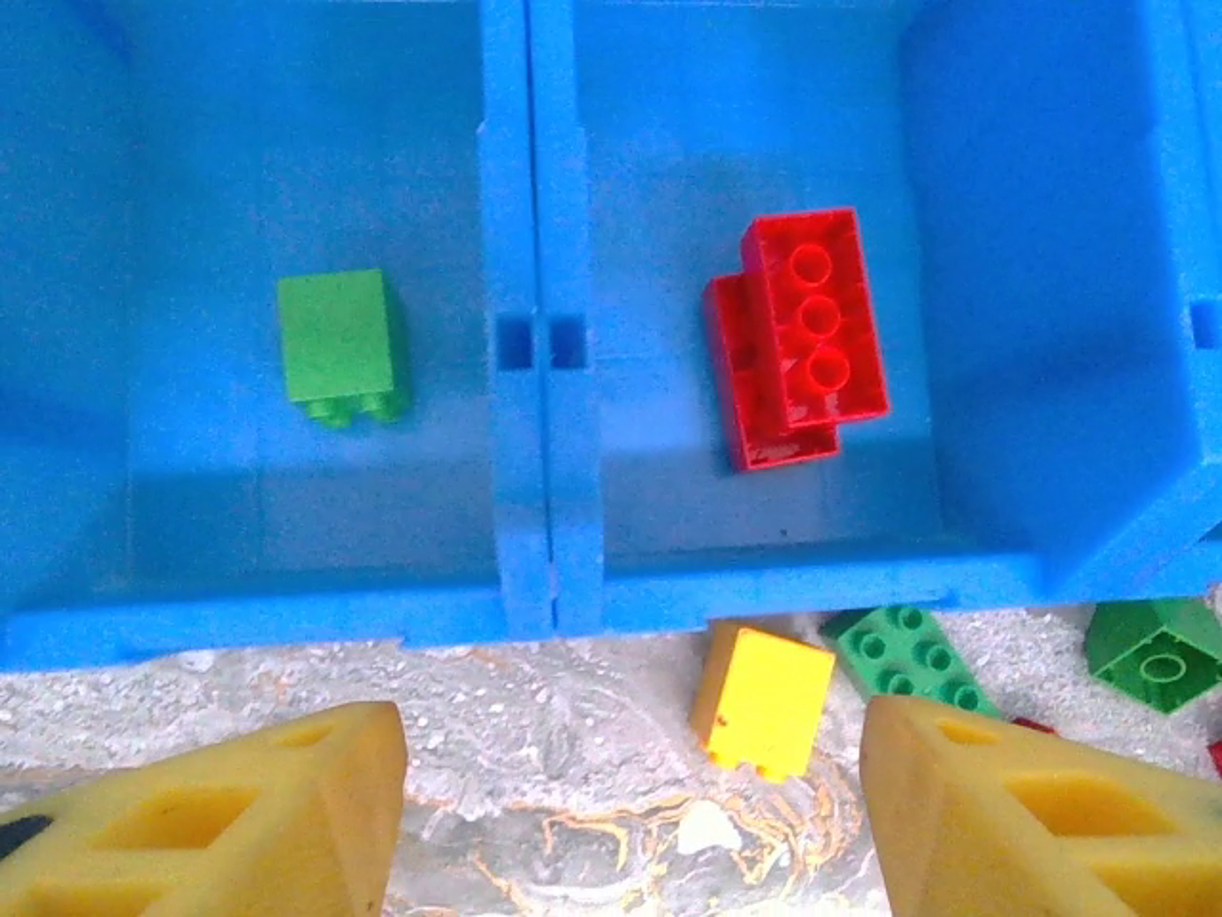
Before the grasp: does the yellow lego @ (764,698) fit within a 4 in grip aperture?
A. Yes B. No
A.
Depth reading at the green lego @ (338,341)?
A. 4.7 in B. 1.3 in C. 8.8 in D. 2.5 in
C.
